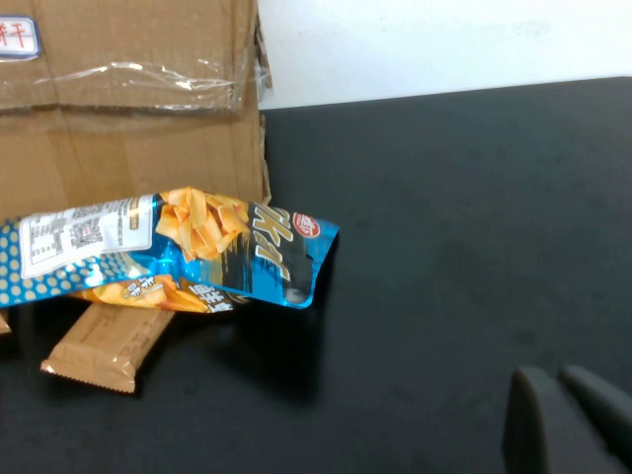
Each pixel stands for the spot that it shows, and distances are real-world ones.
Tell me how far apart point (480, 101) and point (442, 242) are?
0.226 metres

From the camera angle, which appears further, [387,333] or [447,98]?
[447,98]

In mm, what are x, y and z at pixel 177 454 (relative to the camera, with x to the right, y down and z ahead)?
(-68, 110, 311)

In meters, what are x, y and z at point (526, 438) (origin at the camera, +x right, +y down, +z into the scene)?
(0.037, 0.033, 0.102)

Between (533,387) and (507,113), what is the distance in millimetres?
527

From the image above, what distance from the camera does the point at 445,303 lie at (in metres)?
0.393

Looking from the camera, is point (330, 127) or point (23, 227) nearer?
point (23, 227)

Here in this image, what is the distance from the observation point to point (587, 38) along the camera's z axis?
2.042 feet

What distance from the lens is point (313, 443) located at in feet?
1.039

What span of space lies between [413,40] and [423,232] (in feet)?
0.826

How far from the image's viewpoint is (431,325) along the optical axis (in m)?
0.379

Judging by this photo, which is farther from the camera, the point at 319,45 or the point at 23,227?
the point at 319,45

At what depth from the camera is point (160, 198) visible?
361 mm

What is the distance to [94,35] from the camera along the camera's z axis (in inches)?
14.10

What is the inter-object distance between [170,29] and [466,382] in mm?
273

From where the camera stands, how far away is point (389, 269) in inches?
16.41

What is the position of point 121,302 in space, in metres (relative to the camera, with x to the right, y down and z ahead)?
(-0.114, 0.036, 0.365)

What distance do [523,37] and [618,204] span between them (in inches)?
9.04

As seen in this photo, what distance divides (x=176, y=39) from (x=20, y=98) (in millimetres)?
109

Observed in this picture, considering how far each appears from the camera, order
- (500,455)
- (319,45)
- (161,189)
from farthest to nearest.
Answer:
(319,45)
(161,189)
(500,455)

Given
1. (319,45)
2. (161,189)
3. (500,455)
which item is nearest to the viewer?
(500,455)

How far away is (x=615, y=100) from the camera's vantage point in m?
0.608

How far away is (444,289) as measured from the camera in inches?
15.84
